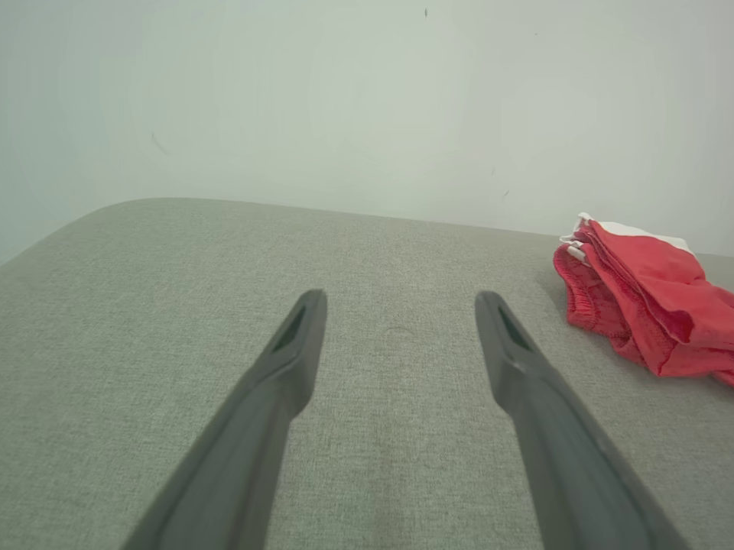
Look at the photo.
Operator: Estimate depth: point <332, 238>. Tell me briefly.
Robot: From the viewpoint of this photo, point <332, 238> is 39.8 cm away.
Operator: Estimate depth: point <654, 179>. Tell me briefly.
Robot: From the viewpoint of this photo, point <654, 179> is 63.3 cm away.
Operator: Estimate depth: point <485, 464>. Tell me briefly.
Robot: From the viewpoint of this photo, point <485, 464> is 19.7 cm away.
Operator: Estimate depth: point <20, 31>. Tell me briefly.
Robot: From the viewpoint of this photo, point <20, 31> is 53.6 cm away.
Operator: Estimate depth: point <656, 380>. Tell me briefly.
Robot: From the viewpoint of this photo, point <656, 380> is 25.1 cm away.
Operator: Estimate depth: point <548, 452>. Tell me briefly.
Robot: From the viewpoint of this photo, point <548, 452> is 6.4 cm away.
Operator: 100 cm — is point <57, 105> closer than that to the camera? Answer yes or no.
Robot: Yes.
Operator: What is the Euclidean distance between point <485, 464> and point <332, 238>? Tell me briefly.
Robot: Point <332, 238> lies at a distance from point <485, 464> of about 26.8 cm.
